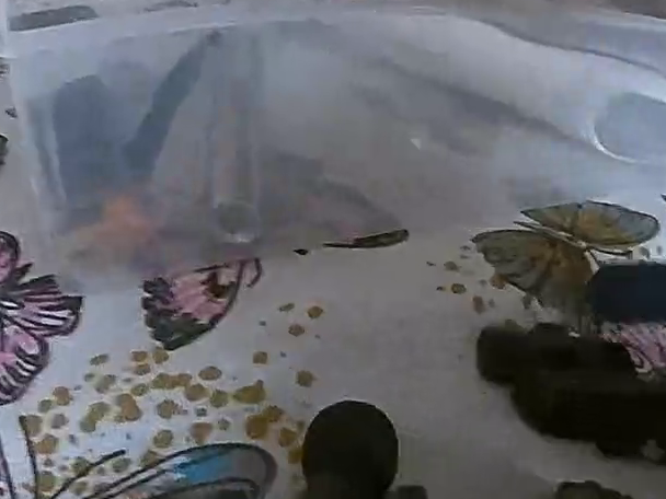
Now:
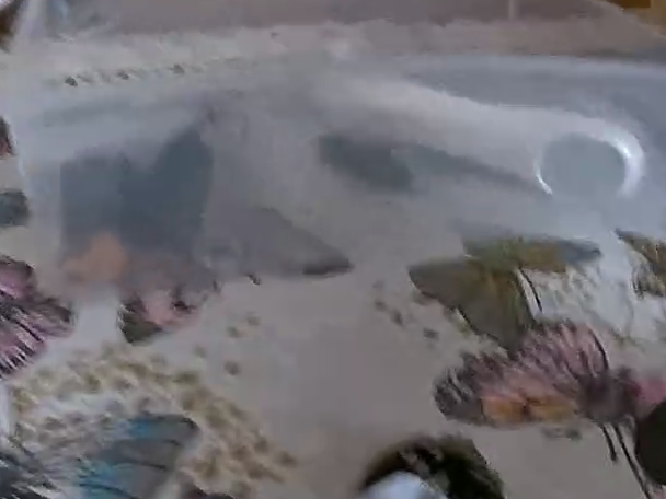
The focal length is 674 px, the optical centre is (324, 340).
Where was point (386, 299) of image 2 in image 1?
[463, 282]
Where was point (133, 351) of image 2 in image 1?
[172, 358]
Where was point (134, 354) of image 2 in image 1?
[174, 361]
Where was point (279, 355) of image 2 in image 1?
[353, 357]
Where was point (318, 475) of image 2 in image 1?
out of view
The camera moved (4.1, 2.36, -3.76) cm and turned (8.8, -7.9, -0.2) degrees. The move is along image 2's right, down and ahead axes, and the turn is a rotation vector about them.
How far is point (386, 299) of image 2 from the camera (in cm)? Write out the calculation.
In image 1: (463, 282)
Lens distortion: small
Corrected for the turn = (463, 282) rotated by (-8.8, 7.9, 0.2) degrees = (563, 386)
Parallax in x = 563 − 386 = 177 px
Pixels from centre = 563 − 324 = 239 px
Depth = (focal length × move right − pixels from centre × move ahead) / parallax = (674 × 4.1 − 239 × (-3.76)) / 177 = (2763.4 − (-898.64)) / 177 = 3662.04 / 177 = 20.7 cm
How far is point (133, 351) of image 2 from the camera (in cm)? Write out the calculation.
In image 1: (172, 358)
Lens distortion: small
Corrected for the turn = (172, 358) rotated by (-8.8, 7.9, 0.2) degrees = (266, 461)
Parallax in x = 266 − 133 = 133 px
Pixels from centre = 266 − 324 = -58 px
Depth = (focal length × move right − pixels from centre × move ahead) / parallax = (674 × 4.1 − (-58) × (-3.76)) / 133 = (2763.4 − 218.08) / 133 = 2545.32 / 133 = 19.1 cm
